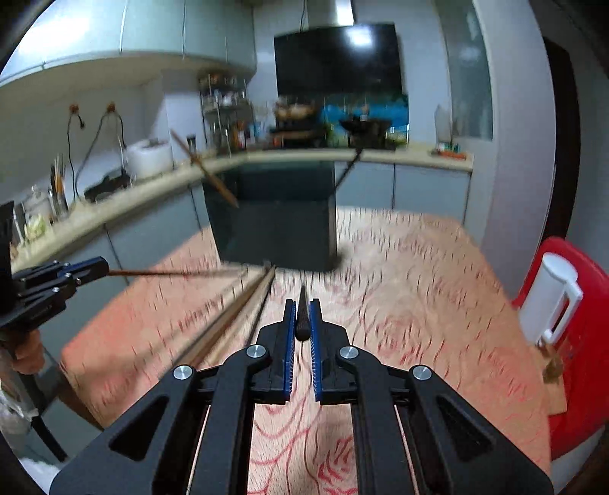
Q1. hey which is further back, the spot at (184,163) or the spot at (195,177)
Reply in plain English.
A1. That would be the spot at (184,163).

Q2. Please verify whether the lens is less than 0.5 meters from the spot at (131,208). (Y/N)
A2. N.

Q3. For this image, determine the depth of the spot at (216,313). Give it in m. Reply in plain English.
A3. I'd estimate 0.301 meters.

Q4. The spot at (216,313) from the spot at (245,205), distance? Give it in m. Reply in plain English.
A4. About 0.163 meters, straight-line.

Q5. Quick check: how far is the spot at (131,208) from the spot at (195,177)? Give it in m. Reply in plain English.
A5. Straight line: 0.341 meters.

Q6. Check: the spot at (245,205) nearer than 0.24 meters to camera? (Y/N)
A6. N.

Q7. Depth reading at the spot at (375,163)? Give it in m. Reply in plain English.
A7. 1.010 meters.

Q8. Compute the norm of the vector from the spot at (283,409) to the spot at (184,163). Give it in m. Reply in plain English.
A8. About 1.381 meters.

